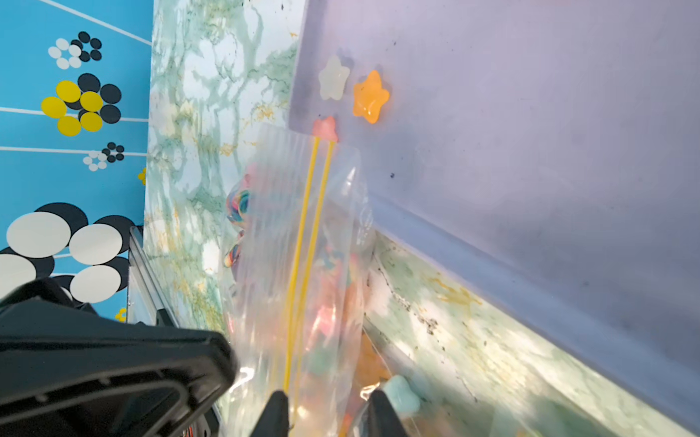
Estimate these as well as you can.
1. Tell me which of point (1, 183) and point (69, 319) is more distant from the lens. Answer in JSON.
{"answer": "point (1, 183)"}
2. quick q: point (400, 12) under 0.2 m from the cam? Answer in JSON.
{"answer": true}
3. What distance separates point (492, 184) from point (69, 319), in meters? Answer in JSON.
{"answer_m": 0.156}
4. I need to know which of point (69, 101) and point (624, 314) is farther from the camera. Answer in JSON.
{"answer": "point (69, 101)"}
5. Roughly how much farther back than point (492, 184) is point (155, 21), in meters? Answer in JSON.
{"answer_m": 0.281}
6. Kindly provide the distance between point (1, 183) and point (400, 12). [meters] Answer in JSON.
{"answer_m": 0.591}
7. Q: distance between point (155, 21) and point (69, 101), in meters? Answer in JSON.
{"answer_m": 0.179}
